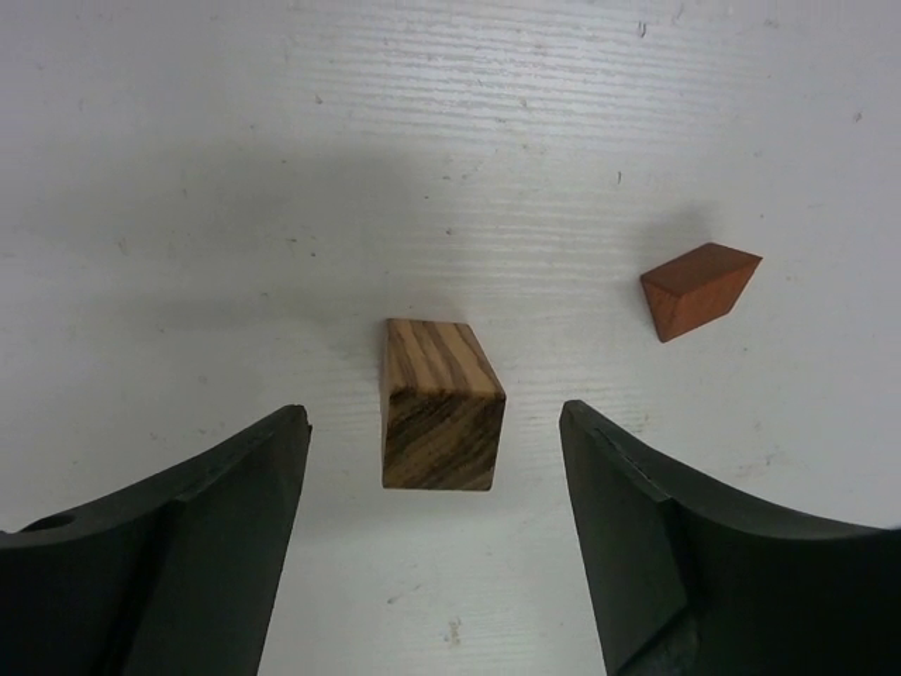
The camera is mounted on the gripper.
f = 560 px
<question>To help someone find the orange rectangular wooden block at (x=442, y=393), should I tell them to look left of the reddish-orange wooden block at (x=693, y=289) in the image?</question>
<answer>yes</answer>
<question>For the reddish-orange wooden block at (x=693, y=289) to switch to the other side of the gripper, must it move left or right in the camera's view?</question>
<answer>left</answer>
